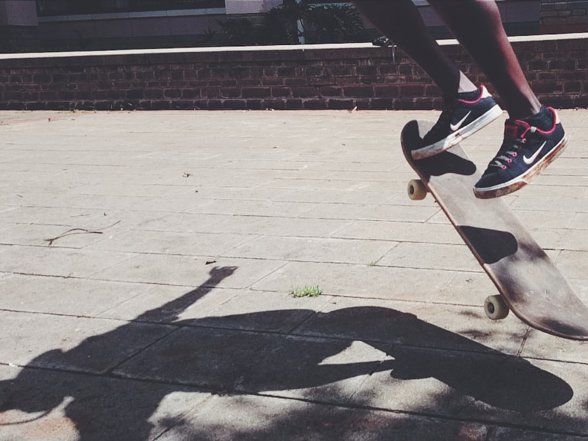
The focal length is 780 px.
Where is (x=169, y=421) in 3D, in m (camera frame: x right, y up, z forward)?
(-0.40, -0.64, 2.48)

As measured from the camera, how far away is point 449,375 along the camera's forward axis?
2.71 metres

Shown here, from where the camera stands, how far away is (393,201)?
19.1 feet

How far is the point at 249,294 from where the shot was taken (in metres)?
3.74

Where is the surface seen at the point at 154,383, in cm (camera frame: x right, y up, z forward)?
(-50, -58, 277)

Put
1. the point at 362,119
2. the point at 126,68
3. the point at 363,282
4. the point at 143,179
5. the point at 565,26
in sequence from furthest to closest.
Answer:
the point at 565,26 > the point at 126,68 > the point at 362,119 > the point at 143,179 > the point at 363,282

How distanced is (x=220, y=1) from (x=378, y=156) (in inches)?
726

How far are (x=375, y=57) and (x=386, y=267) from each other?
27.7 feet

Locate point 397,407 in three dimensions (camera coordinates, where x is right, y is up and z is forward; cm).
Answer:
(33, -60, 250)

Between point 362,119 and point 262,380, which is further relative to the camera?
point 362,119

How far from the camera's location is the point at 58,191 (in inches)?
268

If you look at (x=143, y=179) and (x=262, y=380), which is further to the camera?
(x=143, y=179)

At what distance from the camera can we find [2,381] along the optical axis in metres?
2.89

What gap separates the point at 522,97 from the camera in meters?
2.92

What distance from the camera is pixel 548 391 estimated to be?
2.55 meters

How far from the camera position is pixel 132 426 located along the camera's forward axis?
2465 mm

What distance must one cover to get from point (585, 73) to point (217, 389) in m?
9.89

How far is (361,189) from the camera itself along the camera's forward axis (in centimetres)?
631

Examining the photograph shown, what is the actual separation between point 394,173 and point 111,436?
16.0 ft

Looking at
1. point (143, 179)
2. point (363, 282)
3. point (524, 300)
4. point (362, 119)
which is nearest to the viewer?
point (524, 300)

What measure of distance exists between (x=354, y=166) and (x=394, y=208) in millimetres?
1988

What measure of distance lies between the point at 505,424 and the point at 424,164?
1.22 meters

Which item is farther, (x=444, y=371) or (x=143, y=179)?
(x=143, y=179)
